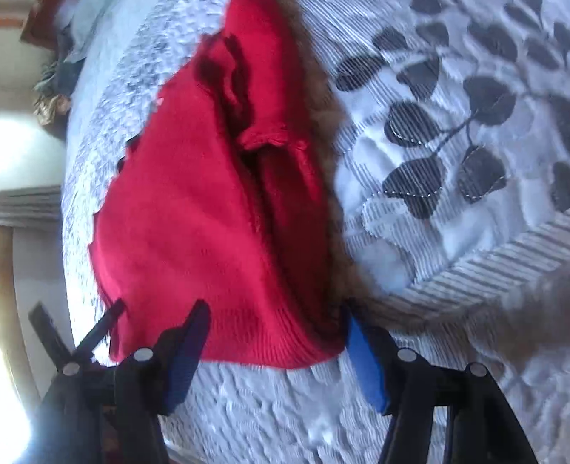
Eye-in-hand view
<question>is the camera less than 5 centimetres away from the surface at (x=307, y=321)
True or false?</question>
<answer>false</answer>
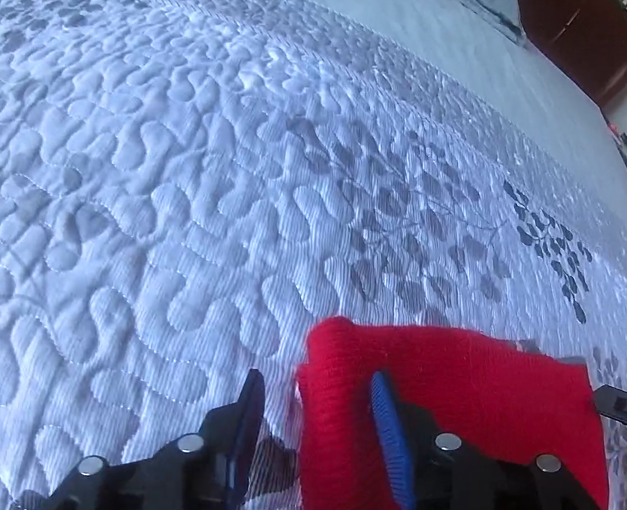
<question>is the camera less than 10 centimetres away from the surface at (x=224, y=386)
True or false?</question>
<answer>false</answer>
